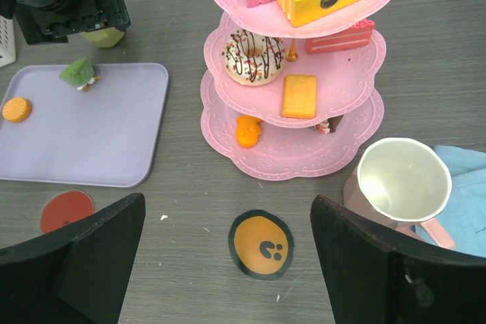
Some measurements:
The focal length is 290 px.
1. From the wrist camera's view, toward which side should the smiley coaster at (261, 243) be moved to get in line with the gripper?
left
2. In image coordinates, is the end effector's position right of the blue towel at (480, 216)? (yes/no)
No
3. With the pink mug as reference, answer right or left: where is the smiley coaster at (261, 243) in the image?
left
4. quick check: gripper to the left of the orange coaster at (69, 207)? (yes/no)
No
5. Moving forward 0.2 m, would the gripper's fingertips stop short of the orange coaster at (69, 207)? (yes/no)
No
